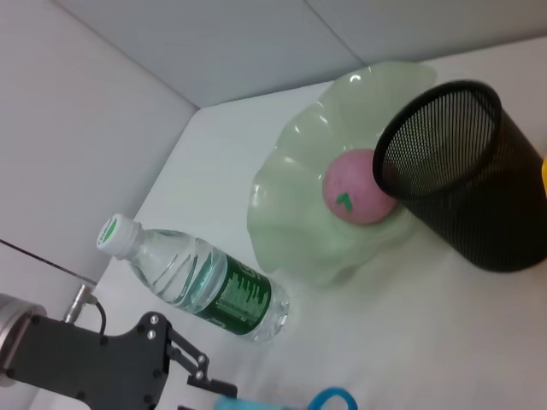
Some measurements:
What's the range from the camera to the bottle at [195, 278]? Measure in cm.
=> about 41.7 cm
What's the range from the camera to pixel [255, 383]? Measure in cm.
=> about 46.2 cm
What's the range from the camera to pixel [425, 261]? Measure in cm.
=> about 39.4 cm
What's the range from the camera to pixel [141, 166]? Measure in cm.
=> about 89.4 cm
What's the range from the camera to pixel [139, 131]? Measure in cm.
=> about 88.1 cm
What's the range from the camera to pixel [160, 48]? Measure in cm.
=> about 77.3 cm
